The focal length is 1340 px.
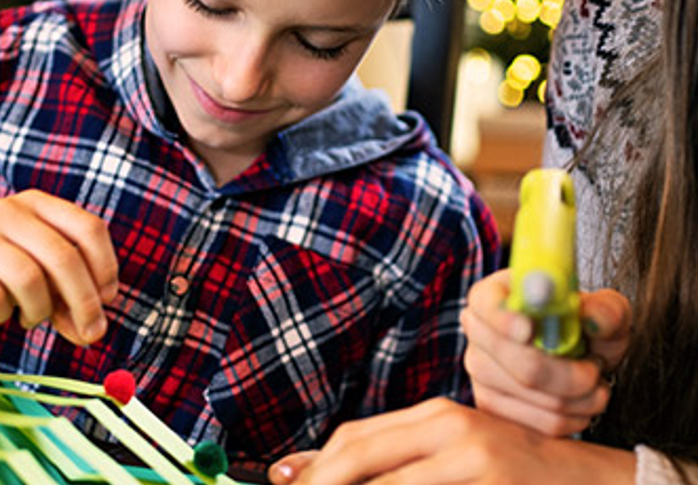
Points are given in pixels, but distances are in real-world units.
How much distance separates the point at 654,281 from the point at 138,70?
48 centimetres

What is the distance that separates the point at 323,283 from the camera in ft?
3.92

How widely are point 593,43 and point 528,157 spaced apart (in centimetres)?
216

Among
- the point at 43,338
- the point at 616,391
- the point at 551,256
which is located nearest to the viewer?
the point at 551,256

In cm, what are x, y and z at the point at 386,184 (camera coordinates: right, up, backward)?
(3, 5, -123)

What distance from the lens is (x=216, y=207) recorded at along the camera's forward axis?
1.19 m

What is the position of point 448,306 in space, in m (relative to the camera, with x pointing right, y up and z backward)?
(0.09, -0.06, -1.23)

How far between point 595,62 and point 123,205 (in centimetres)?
44

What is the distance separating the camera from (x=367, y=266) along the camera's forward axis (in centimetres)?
121

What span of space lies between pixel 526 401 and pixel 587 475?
54mm

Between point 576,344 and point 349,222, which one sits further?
point 349,222

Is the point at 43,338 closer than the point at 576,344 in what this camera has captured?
No

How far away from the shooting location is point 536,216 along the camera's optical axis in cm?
70

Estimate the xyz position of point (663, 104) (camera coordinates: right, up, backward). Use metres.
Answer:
(0.23, 0.10, -1.01)

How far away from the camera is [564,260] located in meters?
0.71

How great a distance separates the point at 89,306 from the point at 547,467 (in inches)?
11.1

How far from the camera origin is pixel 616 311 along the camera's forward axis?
31.2 inches

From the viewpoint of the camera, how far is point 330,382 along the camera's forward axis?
1.21 metres

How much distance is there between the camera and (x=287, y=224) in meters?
1.19

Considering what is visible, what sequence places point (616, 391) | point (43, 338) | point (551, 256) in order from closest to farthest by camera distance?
point (551, 256), point (616, 391), point (43, 338)

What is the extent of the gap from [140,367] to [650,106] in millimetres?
479

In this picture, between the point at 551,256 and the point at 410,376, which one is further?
the point at 410,376

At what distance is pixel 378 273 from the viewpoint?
1.21m
